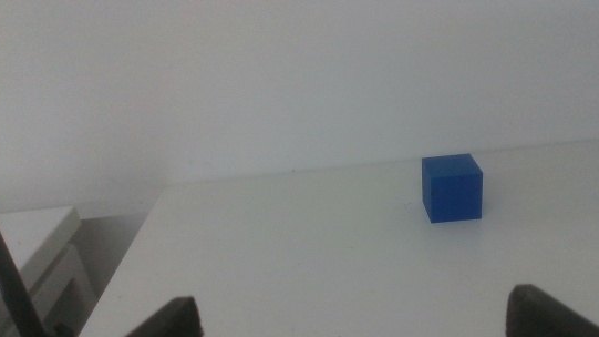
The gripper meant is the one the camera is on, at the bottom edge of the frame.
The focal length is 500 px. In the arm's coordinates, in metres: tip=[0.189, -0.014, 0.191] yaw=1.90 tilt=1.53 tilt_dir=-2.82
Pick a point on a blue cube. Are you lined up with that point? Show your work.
Blue cube: pixel (451, 172)
Spot straight below the gripper: below the image
Offset right in the image ≈ 0.096 m
Offset up in the image ≈ 0.352 m
Image right, in the arm's axes = (cos(yaw), sin(yaw)) = (cos(1.90), sin(1.90)) = (-0.323, 0.946)
Image up, in the arm's axes = (-sin(yaw), cos(yaw)) = (-0.946, -0.323)
Move = offset right × image right + offset up × image up = 0.096 × (-0.323, 0.946) + 0.352 × (-0.946, -0.323) = (-0.364, -0.023) m
Target = tip + move = (0.189, -0.014) + (-0.364, -0.023) = (-0.175, -0.037) m
Length of the move = √((-0.364)² + (-0.023)²) = 0.365 m
Lined up (within 0.02 m)? 0.365 ≥ 0.02, so no
